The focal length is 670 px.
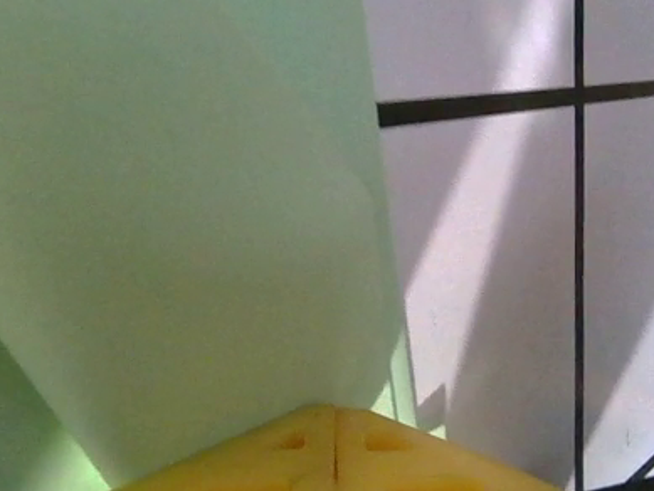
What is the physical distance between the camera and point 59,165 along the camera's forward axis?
0.218 ft

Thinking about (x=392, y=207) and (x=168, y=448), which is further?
(x=392, y=207)

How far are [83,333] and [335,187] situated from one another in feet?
0.12

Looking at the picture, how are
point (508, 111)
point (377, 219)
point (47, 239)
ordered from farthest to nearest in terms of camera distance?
point (508, 111) > point (377, 219) > point (47, 239)

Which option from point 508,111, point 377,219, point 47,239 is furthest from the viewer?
point 508,111

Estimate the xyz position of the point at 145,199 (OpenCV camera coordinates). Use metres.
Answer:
(-0.020, -0.005, 0.073)

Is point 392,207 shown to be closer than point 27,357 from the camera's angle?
No

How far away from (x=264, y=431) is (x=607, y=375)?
10.7 centimetres

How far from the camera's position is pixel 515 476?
0.07 m

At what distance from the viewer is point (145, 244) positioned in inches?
2.92

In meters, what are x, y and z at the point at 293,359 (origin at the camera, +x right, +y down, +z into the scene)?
(-0.004, 0.015, 0.090)

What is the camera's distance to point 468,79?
0.366 ft

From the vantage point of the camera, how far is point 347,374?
9.8cm

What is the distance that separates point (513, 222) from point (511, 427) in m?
0.04

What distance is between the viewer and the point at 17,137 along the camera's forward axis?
6.3cm

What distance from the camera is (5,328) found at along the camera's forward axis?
0.07m

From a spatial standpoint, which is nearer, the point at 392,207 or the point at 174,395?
the point at 174,395

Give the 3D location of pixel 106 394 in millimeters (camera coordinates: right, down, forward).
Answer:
(-24, 16, 75)

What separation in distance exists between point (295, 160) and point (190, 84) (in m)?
0.02

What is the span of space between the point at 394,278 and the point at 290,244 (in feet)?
0.07

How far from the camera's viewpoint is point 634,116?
0.15 metres

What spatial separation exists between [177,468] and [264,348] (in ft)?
0.06

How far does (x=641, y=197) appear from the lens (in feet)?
0.53
